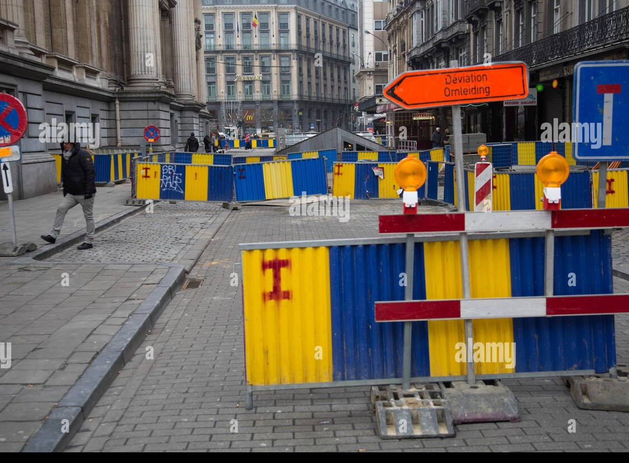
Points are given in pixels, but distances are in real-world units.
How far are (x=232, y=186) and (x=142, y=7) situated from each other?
20010 millimetres

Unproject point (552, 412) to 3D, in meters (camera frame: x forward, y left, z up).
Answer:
(4.74, -1.62, -1.24)

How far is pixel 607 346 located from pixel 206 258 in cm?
783

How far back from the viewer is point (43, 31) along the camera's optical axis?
24.8 meters

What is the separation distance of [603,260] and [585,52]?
80.1 ft

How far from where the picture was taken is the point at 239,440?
4.39m

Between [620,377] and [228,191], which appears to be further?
[228,191]

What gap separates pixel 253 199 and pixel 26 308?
12.0 meters

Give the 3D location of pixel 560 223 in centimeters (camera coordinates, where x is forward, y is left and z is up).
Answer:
(467, -166, 5)

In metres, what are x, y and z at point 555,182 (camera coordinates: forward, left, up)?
(4.64, -1.61, 0.33)

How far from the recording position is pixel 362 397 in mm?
5206

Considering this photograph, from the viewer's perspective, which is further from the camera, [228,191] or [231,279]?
[228,191]

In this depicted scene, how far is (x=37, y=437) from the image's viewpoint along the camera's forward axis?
4.27 metres

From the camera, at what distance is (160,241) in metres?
13.1

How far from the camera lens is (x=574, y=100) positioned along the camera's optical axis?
502 centimetres

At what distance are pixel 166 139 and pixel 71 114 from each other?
9658mm

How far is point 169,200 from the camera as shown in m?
19.4

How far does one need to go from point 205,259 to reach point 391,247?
716 centimetres

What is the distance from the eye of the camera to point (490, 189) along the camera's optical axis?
6.22m

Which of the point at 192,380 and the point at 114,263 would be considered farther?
the point at 114,263

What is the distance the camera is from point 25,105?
21023 millimetres

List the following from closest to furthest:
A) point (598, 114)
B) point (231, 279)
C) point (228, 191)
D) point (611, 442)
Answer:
point (611, 442) < point (598, 114) < point (231, 279) < point (228, 191)

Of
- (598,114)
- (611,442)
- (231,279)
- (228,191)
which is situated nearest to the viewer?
(611,442)
